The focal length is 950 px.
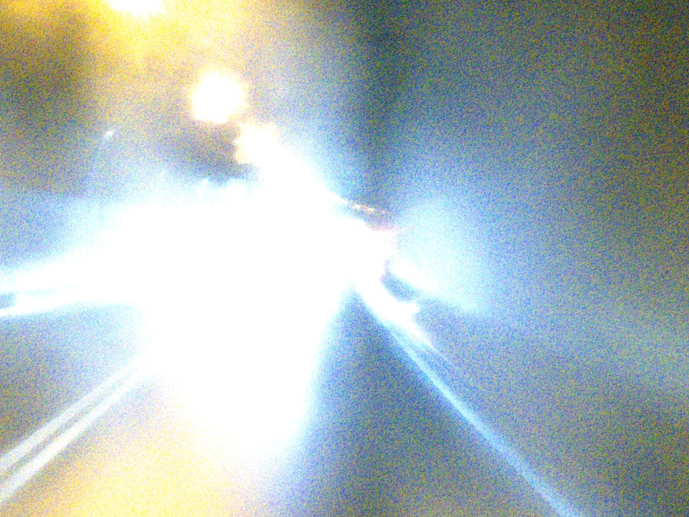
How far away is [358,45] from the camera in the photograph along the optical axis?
18.0 m

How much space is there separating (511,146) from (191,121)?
1764cm

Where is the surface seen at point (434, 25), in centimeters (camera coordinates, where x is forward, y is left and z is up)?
(1632, -154, 382)

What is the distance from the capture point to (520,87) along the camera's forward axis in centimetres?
1383

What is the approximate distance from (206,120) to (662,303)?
2386cm

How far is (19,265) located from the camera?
74.8 ft

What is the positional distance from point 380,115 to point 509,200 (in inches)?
522

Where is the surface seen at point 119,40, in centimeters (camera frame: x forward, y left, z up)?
(1730, 416, 383)

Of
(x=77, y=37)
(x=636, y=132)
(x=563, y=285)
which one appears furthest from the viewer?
(x=77, y=37)

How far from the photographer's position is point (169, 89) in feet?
76.3

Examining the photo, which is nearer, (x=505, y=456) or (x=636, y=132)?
(x=505, y=456)

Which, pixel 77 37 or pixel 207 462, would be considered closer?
pixel 207 462

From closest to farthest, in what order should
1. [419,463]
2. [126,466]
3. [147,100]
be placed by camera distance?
[126,466] < [419,463] < [147,100]

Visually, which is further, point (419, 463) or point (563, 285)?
point (563, 285)

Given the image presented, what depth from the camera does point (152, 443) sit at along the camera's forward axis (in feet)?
23.7

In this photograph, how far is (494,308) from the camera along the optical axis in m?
16.2

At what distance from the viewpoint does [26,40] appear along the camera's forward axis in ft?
56.1

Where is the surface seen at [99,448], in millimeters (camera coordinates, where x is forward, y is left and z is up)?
(7044, 1824, -1353)

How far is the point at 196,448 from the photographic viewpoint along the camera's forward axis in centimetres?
709

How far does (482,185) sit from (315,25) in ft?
14.4

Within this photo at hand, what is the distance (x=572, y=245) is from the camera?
38.7 ft

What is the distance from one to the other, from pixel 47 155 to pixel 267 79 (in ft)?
22.1

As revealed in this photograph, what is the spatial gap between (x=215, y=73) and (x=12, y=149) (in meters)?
5.16
